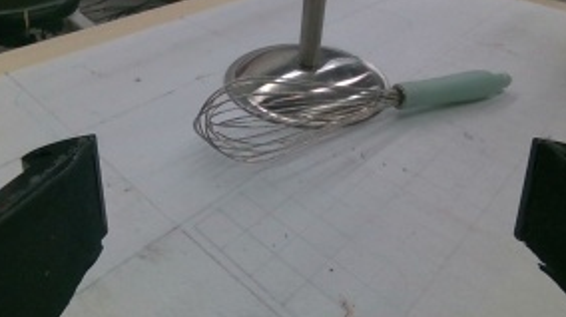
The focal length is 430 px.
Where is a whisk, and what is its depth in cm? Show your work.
Pixel: (268, 114)
Opposite edges: (194, 126), (493, 95)
Size in the image = √((493 − 194)² + (126 − 95)²) = 301 px
True size ≈ 26.1 cm
Depth = focal length × true size / size in the image = 430 × 26.1 / 301 = 37.3 cm
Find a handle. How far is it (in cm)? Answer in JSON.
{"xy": [465, 86], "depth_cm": 36.6}
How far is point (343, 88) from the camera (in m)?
0.378
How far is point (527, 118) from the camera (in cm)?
36.3
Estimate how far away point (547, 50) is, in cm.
47.6
